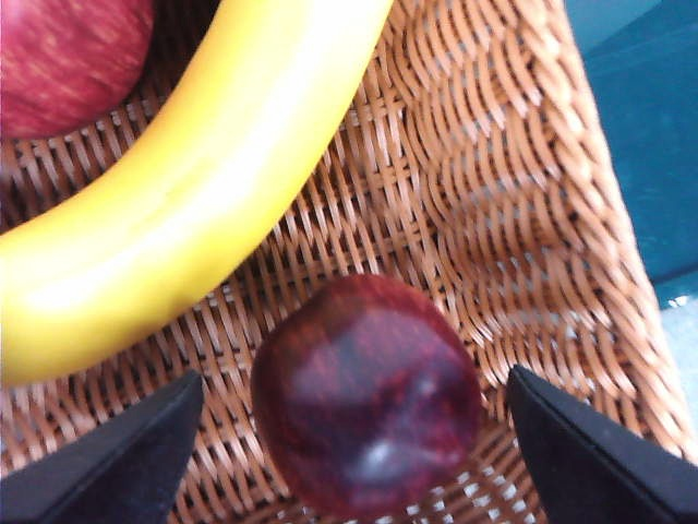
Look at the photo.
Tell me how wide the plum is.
I'd say 54 millimeters.

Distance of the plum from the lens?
It's roughly 111 millimeters from the lens.

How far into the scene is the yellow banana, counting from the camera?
About 125 millimeters.

